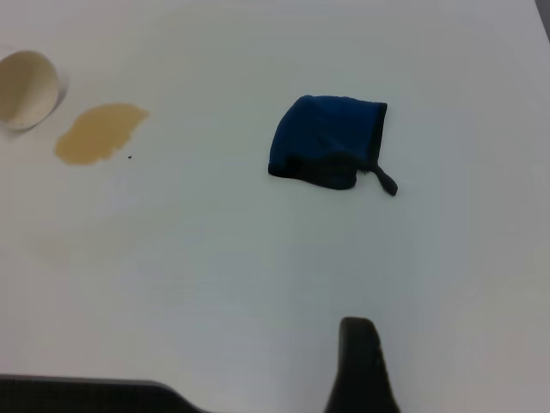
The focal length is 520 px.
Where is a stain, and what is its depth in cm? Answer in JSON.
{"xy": [98, 133], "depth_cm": 61.6}
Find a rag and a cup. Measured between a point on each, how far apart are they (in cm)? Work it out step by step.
Rag: at (321, 142), depth ≈ 60.3 cm
Cup: at (27, 89), depth ≈ 63.0 cm
Offset across the image ≈ 35.6 cm
Depth offset = 63.0 - 60.3 = 2.7 cm
Distance = sqrt(offset across the image^2 + depth offset^2) = sqrt(35.6^2 + 2.7^2) = 35.7 cm
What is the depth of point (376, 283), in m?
0.512
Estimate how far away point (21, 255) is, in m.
0.529
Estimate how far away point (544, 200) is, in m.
0.563
